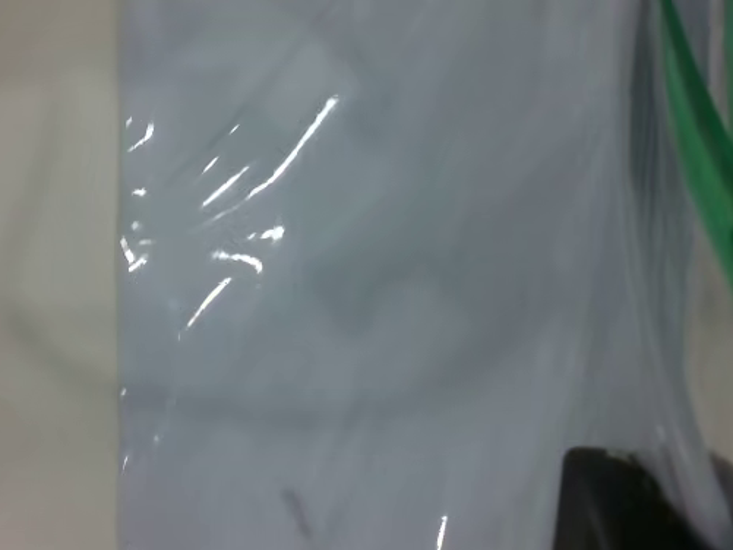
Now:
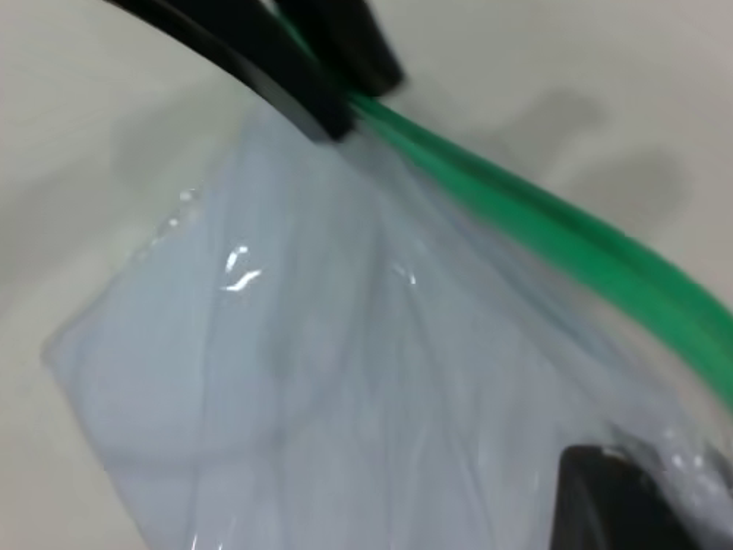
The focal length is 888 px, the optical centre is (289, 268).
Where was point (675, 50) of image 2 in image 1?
out of view
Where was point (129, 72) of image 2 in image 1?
out of view
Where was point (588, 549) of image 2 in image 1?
on the gripper
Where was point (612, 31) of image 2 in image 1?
out of view
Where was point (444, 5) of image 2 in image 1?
out of view
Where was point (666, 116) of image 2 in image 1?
out of view
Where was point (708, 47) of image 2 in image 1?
out of view
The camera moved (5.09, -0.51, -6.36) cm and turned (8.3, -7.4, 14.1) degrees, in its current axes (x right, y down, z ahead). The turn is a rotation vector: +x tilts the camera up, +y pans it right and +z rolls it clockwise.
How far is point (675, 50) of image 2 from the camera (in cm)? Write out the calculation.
Match in image 1: out of view, so can't triangulate
Depth by eye ≈ 32.1 cm
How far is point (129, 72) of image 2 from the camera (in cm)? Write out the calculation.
Match in image 1: out of view, so can't triangulate
Depth by eye ≈ 44.4 cm
